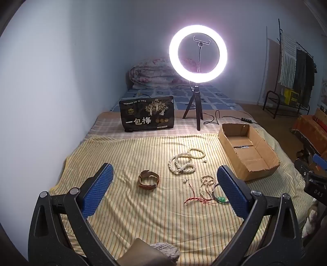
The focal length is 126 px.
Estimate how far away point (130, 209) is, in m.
0.27
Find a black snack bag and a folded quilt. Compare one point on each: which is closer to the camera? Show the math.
Black snack bag: at (147, 113), depth ≈ 54.4 cm
Folded quilt: at (151, 75), depth ≈ 119.6 cm
Compare the depths: 54.4 < 119.6
Answer: black snack bag
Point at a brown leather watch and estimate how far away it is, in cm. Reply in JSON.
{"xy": [148, 180], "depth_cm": 34.6}
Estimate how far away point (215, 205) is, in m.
0.27
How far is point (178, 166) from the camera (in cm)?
38.5
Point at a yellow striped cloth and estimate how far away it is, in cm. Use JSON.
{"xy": [143, 220], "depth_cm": 24.2}
